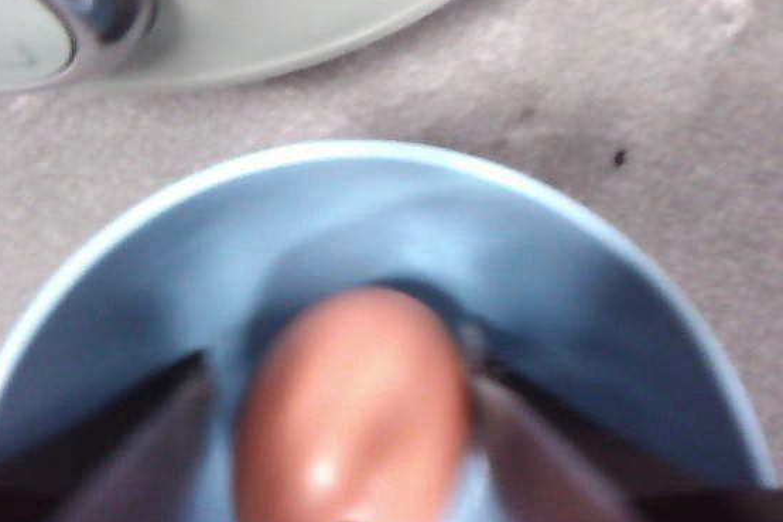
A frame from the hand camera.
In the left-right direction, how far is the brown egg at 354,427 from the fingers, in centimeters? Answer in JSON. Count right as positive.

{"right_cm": 0.2}

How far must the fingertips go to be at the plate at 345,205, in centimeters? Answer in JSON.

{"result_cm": 3.7}

